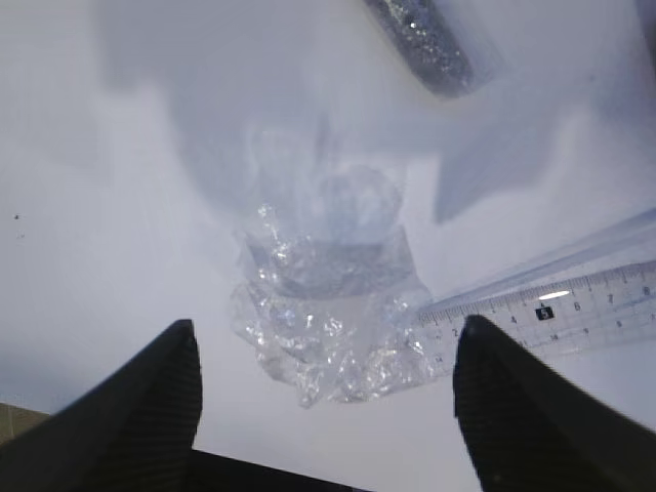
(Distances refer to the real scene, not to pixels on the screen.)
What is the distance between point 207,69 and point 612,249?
5.44 inches

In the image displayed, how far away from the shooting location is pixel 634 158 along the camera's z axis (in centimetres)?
14.9

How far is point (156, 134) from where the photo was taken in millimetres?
164

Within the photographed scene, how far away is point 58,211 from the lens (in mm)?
181

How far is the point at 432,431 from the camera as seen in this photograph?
0.205 m

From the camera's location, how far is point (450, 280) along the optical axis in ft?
0.570

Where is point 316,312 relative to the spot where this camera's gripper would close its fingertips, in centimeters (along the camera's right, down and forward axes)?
(-0.4, 0.6, 6.5)

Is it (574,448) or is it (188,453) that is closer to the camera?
(574,448)

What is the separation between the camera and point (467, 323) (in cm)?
11.2

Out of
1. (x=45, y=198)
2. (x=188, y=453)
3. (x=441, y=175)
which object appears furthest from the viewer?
(x=45, y=198)

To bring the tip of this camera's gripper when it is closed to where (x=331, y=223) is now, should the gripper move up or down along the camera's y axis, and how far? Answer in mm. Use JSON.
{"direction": "up", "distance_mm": 26}

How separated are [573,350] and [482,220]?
2.32 inches

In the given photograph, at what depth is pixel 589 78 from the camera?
141 mm

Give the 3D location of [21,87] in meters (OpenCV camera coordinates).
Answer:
(-0.099, -0.045, 0.163)

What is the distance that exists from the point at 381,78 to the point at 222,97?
1.94 inches

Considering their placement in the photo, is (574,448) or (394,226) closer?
(574,448)

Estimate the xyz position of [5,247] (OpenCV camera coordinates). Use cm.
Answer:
(-12.2, 0.8, 19.1)

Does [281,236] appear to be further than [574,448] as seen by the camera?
Yes

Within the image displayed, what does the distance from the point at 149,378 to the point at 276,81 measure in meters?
0.096

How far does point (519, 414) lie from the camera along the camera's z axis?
0.086m

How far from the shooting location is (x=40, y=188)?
0.178 m

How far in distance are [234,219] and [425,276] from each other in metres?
0.069

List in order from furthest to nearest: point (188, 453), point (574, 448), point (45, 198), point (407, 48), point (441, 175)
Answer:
point (45, 198) → point (441, 175) → point (407, 48) → point (188, 453) → point (574, 448)

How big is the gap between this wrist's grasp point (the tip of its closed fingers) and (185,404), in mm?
35

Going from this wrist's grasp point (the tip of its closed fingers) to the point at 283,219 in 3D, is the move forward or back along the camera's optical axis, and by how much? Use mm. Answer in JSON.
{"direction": "forward", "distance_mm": 51}

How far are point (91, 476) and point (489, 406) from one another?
0.070m

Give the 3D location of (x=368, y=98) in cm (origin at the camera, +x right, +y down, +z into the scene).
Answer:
(1.2, -3.8, 15.1)
